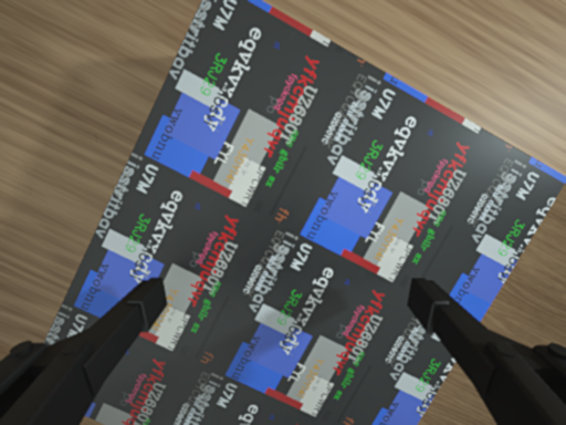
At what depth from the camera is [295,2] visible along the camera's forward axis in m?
0.17

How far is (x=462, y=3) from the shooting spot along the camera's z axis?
177 mm

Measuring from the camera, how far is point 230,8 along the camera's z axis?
11.2 cm

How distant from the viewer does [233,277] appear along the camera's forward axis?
0.409ft

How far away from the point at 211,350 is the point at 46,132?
0.20 meters

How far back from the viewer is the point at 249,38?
114 millimetres

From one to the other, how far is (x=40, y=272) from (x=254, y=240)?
19.1 centimetres

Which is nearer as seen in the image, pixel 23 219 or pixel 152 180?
pixel 152 180

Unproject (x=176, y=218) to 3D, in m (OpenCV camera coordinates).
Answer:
(-0.054, 0.003, 0.121)

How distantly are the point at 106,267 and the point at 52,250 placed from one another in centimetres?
11.0

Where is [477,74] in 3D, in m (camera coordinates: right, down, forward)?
(0.148, -0.105, 0.182)

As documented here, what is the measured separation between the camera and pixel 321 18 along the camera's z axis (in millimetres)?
175

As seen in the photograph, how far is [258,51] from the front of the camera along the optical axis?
11.5cm

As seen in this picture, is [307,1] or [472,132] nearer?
[472,132]

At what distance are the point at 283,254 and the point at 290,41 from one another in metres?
0.10

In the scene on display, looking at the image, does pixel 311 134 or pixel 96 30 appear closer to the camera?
pixel 311 134

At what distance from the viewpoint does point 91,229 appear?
0.610 ft
